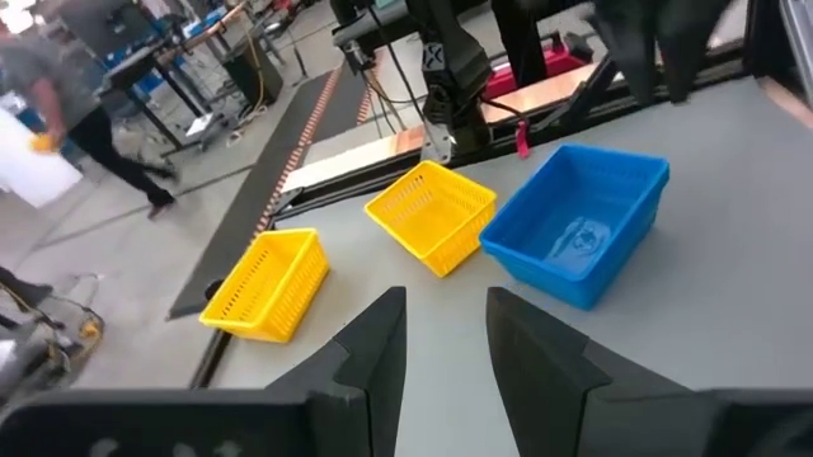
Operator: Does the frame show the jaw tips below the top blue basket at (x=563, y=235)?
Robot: yes
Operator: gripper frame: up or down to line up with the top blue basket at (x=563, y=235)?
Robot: down
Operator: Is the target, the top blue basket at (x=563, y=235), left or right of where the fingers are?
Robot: right
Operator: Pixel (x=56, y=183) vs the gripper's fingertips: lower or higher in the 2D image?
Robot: higher
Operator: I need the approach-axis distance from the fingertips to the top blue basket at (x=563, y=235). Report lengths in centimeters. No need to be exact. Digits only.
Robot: 31
